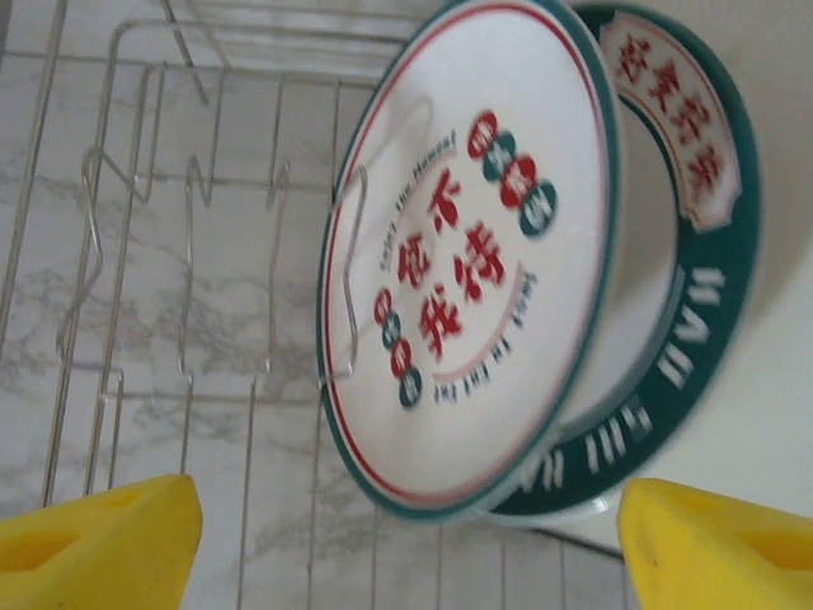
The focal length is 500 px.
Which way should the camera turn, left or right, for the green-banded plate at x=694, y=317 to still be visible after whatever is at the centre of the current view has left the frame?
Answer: right
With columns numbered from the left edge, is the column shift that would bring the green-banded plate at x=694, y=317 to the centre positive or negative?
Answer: negative
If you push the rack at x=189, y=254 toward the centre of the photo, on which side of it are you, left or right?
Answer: left
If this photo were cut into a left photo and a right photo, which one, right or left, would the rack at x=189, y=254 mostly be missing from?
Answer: right
